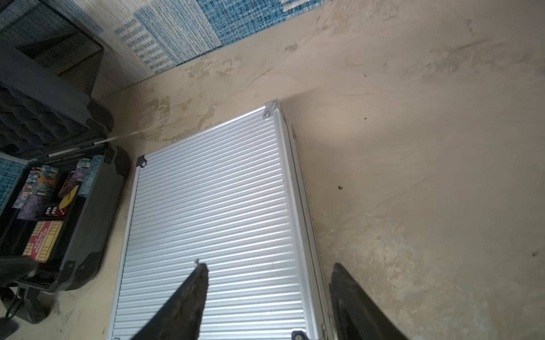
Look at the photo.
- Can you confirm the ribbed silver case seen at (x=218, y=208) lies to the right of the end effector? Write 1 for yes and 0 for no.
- 0
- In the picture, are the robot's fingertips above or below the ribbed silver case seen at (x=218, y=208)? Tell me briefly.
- The robot's fingertips appear below the ribbed silver case seen at (x=218, y=208) in the picture.
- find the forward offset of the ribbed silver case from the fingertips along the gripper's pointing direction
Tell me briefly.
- 9.1 centimetres forward.
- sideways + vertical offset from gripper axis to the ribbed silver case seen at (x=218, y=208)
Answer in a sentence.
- You'd move 5.2 centimetres left and 3.0 centimetres down.
